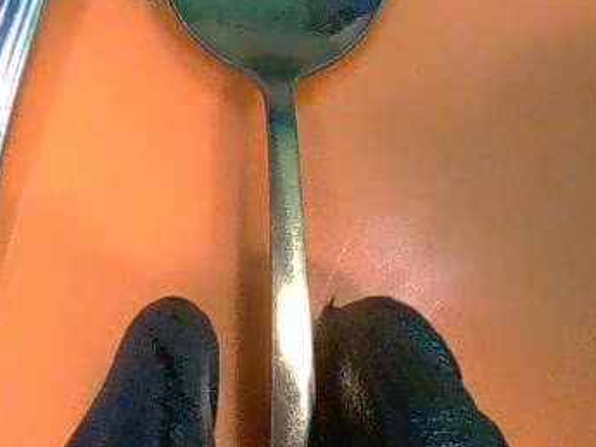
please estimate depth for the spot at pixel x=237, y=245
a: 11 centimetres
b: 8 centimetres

a

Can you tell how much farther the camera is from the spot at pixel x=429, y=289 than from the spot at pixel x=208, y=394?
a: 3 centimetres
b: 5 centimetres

a

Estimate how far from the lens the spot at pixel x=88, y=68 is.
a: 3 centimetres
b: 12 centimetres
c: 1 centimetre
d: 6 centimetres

b

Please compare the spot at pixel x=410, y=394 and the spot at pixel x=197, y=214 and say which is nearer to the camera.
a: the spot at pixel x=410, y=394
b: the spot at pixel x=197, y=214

a

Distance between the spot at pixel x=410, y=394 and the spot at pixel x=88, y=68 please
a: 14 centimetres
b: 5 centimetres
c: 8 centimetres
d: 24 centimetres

c

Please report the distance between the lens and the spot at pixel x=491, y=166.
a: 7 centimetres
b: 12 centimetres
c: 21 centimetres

b

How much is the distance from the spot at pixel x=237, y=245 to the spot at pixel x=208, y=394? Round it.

4 centimetres

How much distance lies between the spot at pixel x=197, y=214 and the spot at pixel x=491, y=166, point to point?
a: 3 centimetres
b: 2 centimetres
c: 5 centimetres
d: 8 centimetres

c

